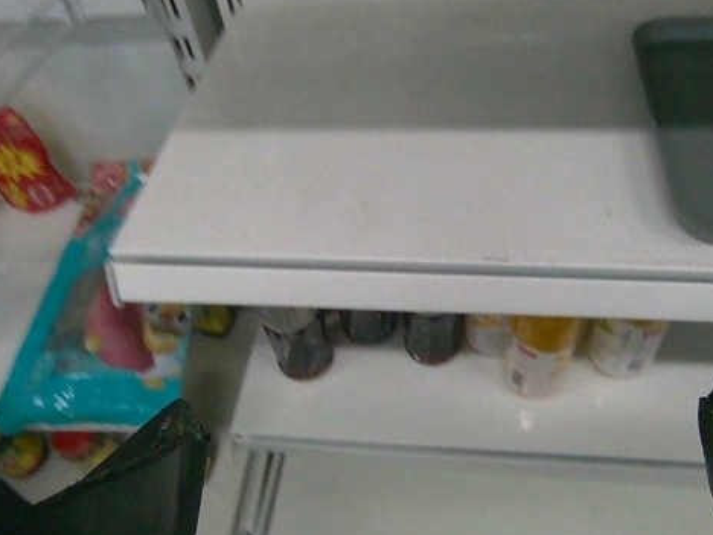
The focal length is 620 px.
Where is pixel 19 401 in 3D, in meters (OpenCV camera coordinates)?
(-0.313, 0.125, 0.588)

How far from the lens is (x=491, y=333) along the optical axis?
2.019 ft

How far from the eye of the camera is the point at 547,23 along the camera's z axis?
52.7cm

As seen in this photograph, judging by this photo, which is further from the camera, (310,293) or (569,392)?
(569,392)

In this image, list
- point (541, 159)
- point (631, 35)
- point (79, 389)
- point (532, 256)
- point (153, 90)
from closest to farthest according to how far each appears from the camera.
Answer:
point (532, 256)
point (541, 159)
point (631, 35)
point (79, 389)
point (153, 90)

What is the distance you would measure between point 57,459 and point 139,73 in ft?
1.662

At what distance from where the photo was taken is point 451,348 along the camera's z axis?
25.15 inches

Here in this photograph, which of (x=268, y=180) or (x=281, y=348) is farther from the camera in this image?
(x=281, y=348)

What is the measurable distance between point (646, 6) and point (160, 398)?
1.824ft

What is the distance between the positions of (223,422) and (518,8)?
52.3 cm

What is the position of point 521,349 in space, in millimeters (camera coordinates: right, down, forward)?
(154, 77, 566)

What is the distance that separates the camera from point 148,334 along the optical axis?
23.90 inches

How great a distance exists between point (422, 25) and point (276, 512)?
62.9cm

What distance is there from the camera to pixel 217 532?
0.818 metres

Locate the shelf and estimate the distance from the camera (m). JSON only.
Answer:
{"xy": [396, 223], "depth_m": 0.398}

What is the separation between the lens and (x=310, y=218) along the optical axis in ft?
1.349

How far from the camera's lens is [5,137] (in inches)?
27.13

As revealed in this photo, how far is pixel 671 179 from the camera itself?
1.282ft
